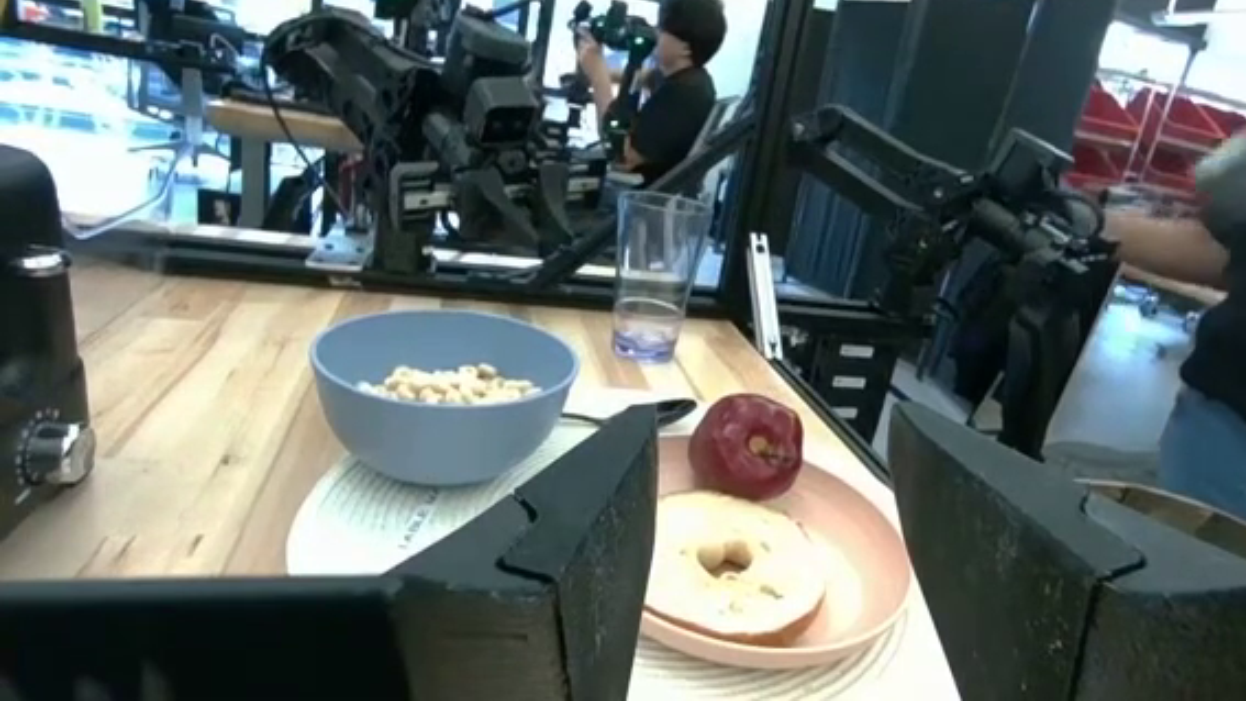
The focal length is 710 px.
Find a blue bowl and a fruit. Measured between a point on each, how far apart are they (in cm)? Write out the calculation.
Blue bowl: pixel (431, 444), depth ≈ 37.3 cm
Fruit: pixel (743, 444), depth ≈ 41.2 cm
Difference in the image plane ≈ 16.6 cm
Depth difference = 41.2 − 37.3 = 3.9 cm
Distance = √(difference in the image plane² + depth difference²) = √(16.6² + 3.9²) = 17.1 cm
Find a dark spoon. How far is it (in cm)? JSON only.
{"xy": [675, 407], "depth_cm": 56.7}
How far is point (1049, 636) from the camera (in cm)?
6.6
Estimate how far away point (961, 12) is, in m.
3.40
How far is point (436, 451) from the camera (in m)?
0.38
